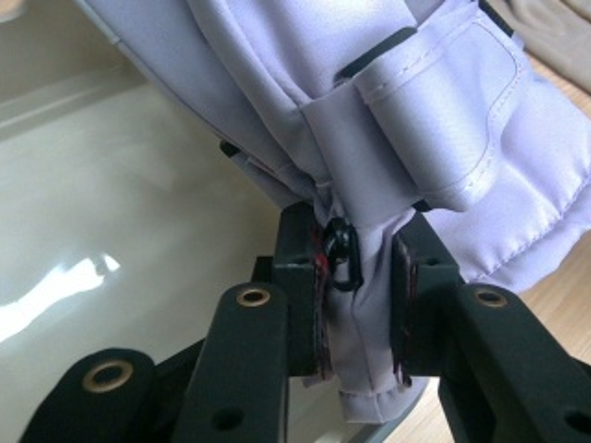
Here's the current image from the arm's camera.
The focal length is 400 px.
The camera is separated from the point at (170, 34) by 85 mm.
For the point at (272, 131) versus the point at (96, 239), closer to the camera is the point at (272, 131).
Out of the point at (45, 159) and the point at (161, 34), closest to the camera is the point at (161, 34).
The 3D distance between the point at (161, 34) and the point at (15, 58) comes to 196 mm.
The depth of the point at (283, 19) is 78 mm.
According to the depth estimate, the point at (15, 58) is 226 mm from the camera.
